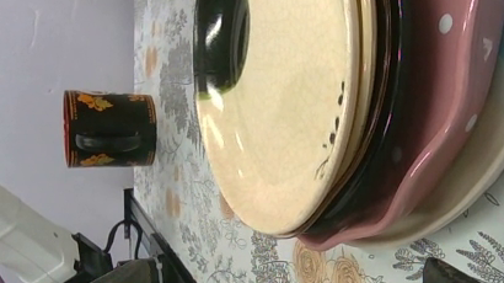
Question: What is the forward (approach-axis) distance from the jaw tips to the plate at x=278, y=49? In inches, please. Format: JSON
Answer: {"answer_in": 4.5}

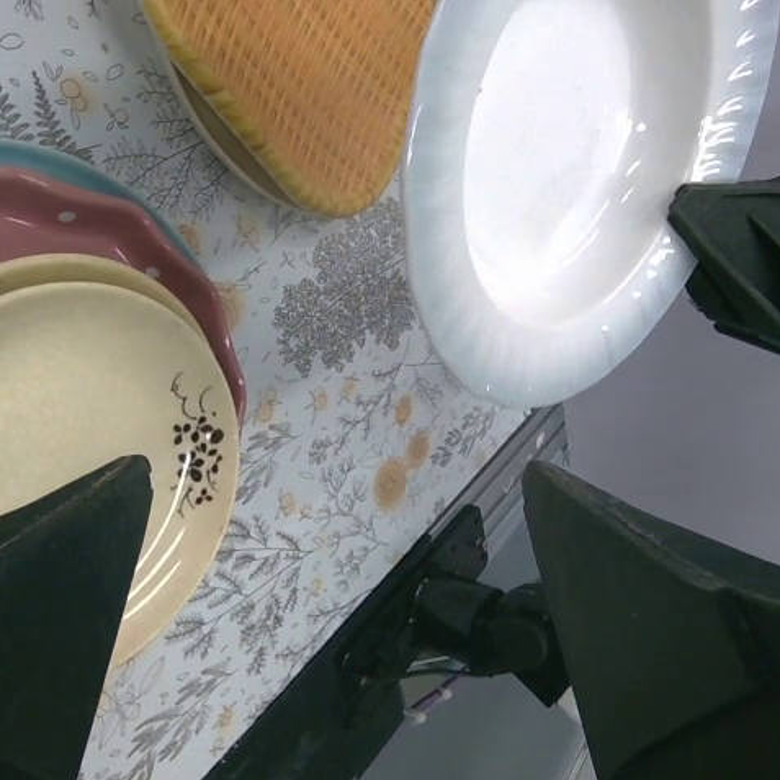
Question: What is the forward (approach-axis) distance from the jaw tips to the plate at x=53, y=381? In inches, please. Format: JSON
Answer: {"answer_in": 2.7}

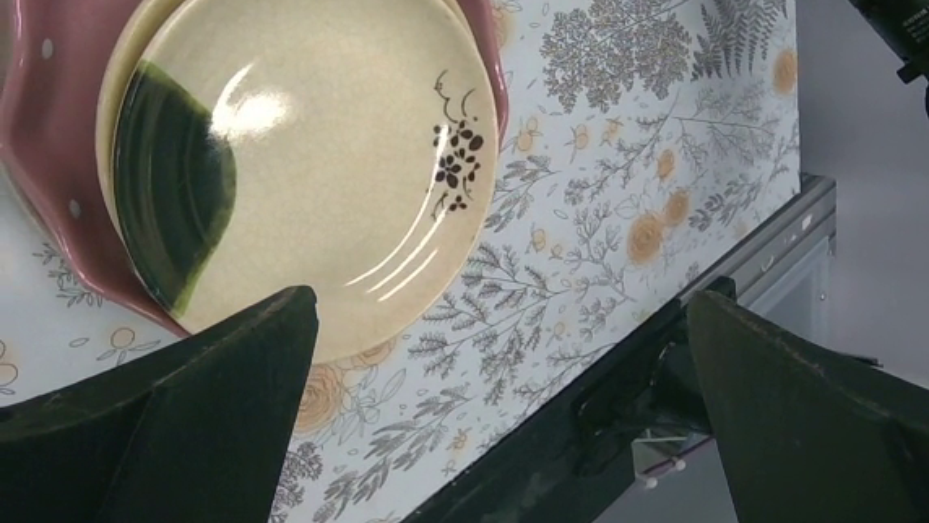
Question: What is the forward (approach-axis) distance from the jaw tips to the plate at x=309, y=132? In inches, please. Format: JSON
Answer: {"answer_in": 3.7}

